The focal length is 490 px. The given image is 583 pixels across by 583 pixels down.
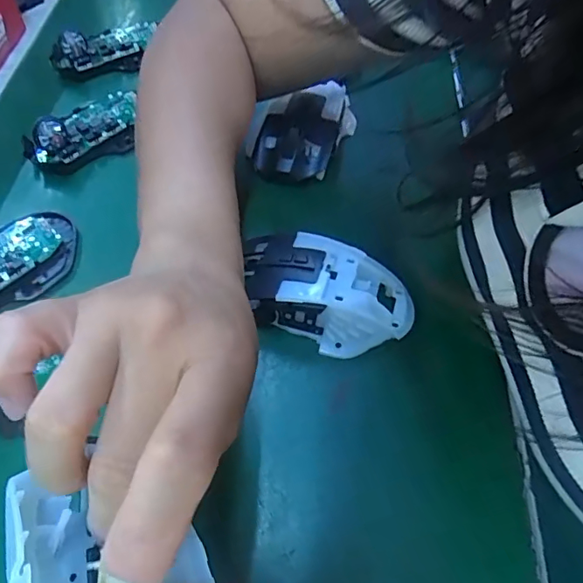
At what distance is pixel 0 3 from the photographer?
477 mm

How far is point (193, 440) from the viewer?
0.112 meters

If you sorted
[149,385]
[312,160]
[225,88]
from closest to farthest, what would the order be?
[149,385], [225,88], [312,160]

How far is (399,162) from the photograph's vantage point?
16.71 inches

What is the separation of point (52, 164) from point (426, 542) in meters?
0.371

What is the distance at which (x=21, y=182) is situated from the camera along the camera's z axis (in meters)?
0.382

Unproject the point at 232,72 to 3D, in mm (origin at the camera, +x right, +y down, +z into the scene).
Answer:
(-37, -118, 287)

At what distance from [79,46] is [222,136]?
0.283m

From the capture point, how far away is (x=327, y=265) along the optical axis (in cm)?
29.2

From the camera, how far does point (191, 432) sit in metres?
0.113

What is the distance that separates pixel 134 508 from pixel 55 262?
261 mm

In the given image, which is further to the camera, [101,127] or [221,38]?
[101,127]

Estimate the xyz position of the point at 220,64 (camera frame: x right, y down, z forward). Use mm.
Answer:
(-43, -123, 287)

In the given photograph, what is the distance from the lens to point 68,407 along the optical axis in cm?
12.1

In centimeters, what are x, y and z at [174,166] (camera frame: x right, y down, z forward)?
(-6.3, -6.2, 25.5)

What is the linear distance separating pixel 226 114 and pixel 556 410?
0.691 ft

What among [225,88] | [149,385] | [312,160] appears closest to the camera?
[149,385]

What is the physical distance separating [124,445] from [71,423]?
0.055 feet

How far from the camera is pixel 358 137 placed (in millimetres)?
413

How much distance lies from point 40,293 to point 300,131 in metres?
0.215

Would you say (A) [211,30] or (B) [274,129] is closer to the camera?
(A) [211,30]

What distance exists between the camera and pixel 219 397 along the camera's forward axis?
12.7 centimetres
